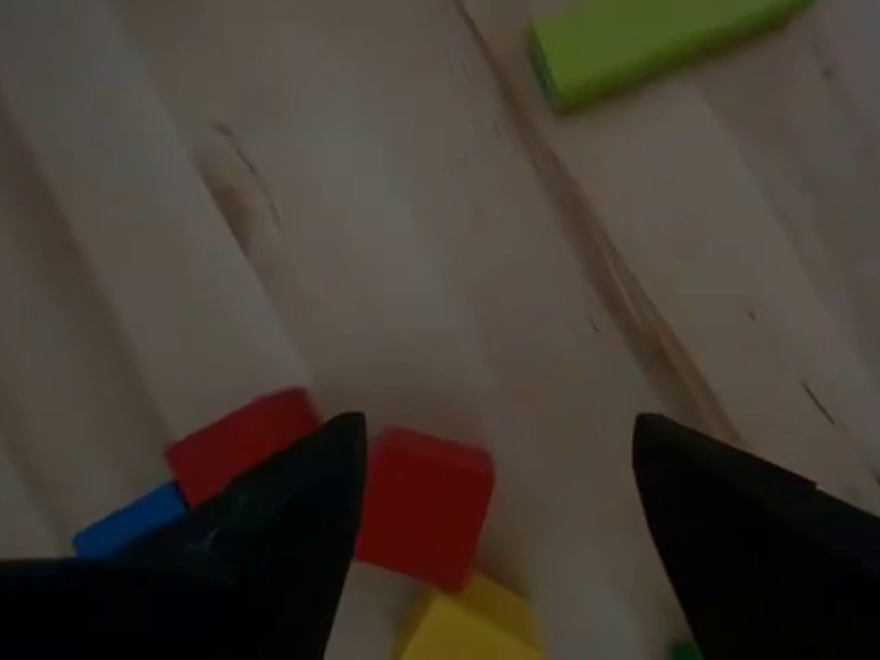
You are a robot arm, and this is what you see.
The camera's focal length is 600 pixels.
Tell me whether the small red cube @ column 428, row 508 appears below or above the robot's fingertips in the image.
below
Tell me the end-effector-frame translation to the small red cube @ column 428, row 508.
left by 1.5 centimeters, down by 3.3 centimeters, forward by 2.2 centimeters
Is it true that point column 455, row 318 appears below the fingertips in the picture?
no
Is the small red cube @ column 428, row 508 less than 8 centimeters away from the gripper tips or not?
yes
